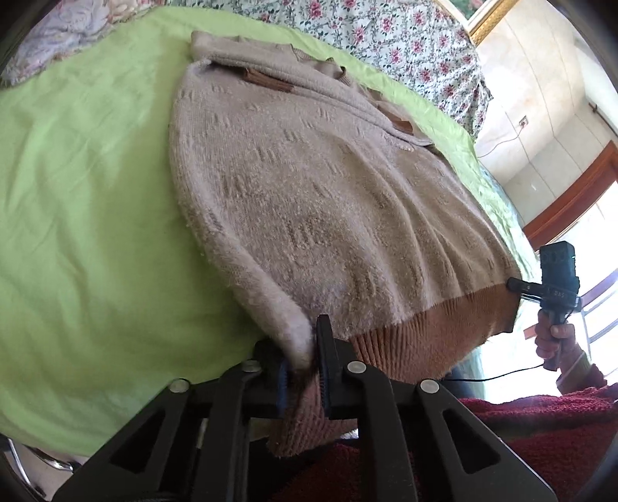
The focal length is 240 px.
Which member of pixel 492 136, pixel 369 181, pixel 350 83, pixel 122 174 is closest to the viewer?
pixel 122 174

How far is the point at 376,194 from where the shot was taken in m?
0.180

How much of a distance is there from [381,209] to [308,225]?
72mm

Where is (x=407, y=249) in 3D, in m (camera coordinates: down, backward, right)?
(-0.007, -0.160, 0.073)

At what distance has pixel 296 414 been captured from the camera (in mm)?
87

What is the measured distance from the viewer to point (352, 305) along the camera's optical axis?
12.3 centimetres

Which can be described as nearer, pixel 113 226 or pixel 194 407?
pixel 194 407

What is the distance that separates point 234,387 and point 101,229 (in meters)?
0.116

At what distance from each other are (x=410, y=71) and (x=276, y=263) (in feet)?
2.714

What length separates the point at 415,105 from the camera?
55.4cm

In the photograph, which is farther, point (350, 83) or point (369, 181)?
point (350, 83)

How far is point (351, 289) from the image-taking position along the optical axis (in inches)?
4.93

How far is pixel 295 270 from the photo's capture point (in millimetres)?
119

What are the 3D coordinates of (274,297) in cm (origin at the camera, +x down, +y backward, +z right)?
(1.6, -9.9, -1.3)

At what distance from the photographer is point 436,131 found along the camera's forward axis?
0.568m

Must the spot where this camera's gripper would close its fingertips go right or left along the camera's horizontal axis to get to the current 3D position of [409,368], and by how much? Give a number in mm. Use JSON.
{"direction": "right", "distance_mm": 65}

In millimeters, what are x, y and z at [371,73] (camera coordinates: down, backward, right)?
(-512, -495, 183)

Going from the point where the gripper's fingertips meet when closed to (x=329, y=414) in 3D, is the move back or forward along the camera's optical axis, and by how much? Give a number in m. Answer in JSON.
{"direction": "back", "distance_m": 0.066}

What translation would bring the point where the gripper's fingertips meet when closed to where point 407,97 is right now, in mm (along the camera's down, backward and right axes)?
(-518, -417, 306)

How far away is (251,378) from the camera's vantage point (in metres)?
0.070

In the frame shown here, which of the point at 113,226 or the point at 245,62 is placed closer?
the point at 113,226

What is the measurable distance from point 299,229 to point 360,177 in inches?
3.51

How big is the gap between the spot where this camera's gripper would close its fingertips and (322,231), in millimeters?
51

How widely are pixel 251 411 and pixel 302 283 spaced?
2.64 inches

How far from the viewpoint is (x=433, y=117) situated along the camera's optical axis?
602 mm

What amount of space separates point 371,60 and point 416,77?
0.603ft

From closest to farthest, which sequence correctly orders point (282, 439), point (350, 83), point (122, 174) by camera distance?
point (282, 439)
point (122, 174)
point (350, 83)
